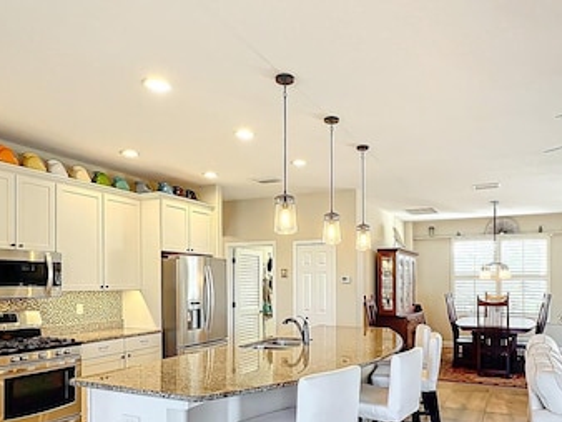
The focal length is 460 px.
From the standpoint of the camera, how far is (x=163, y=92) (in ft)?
10.8

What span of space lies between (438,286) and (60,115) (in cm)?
776

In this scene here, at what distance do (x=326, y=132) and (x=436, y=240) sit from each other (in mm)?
6246

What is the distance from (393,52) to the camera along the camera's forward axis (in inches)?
106

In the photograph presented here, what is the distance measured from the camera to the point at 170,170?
5.44 m

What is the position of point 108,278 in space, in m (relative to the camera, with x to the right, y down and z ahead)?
(-1.80, 0.74, 4.96)

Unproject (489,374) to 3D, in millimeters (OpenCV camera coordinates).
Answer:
(3060, 2397, 6265)

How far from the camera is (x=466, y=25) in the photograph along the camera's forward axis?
2379mm

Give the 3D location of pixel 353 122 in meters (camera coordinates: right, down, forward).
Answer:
(0.59, -0.68, 3.81)

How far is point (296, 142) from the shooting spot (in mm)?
4348

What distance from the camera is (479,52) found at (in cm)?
263

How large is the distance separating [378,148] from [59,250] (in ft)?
10.4

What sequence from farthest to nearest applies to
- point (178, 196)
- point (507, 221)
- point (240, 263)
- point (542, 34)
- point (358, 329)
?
point (507, 221), point (240, 263), point (178, 196), point (358, 329), point (542, 34)

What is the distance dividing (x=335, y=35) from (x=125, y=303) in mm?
4029

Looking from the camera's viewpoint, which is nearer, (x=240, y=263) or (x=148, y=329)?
(x=148, y=329)

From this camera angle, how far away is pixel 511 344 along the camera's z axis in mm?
6105

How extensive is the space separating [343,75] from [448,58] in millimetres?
622

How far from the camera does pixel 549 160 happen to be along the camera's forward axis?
475cm

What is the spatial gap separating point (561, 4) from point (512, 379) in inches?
212

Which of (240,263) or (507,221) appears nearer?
(240,263)

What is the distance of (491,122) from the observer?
3.71 metres

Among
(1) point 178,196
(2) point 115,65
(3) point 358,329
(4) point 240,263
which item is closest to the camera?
(2) point 115,65

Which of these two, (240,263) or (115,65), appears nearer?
(115,65)
